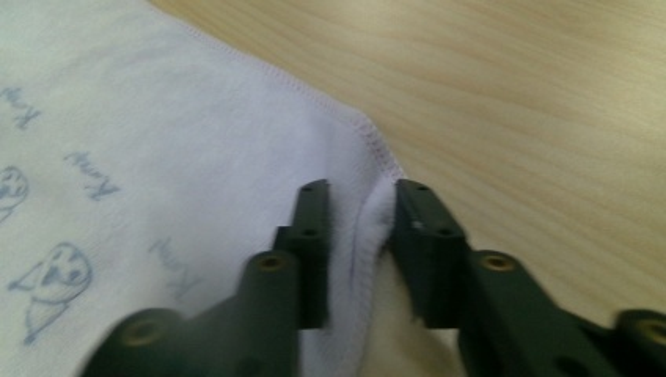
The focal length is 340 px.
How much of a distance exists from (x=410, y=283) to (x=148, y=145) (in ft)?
0.353

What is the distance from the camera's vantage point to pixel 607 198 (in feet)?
0.369

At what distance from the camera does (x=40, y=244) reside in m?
0.107

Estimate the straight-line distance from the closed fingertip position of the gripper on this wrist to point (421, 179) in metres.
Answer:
0.026

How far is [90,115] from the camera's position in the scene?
0.146m

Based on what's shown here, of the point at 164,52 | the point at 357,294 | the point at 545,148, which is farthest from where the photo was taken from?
the point at 164,52

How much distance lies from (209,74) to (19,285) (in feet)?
0.332

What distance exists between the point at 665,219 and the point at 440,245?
0.299 feet

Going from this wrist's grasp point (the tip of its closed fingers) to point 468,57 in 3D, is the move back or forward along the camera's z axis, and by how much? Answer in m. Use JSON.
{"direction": "forward", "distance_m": 0.036}

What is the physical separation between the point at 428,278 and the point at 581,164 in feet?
0.286

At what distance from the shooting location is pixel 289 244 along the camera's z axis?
0.241ft

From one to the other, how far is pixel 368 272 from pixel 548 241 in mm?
63

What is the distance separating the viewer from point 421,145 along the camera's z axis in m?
0.128

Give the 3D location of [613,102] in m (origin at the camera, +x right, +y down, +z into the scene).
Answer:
(0.109, -0.033, 0.131)

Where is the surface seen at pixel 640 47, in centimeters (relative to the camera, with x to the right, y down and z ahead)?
(13.0, -5.9, 14.3)

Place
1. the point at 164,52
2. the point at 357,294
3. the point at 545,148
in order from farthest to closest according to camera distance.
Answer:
the point at 164,52 > the point at 545,148 > the point at 357,294

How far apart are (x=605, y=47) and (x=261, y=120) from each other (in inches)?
5.86

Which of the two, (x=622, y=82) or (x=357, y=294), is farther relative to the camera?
(x=622, y=82)

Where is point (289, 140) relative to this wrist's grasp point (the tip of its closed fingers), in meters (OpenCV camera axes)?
(-0.024, -0.023, 0.007)

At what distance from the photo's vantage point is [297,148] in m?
0.117

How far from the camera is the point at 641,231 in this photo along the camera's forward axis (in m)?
0.107

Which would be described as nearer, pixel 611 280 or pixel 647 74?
pixel 611 280

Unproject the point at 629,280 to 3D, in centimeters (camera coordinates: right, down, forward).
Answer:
(8.8, 2.7, 10.0)

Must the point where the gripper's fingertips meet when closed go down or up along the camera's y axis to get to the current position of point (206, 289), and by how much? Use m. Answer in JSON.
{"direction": "down", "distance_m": 0.021}

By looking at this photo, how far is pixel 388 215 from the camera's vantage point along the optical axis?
0.306 ft

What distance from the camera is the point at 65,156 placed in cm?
13.2

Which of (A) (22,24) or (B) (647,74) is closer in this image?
(B) (647,74)
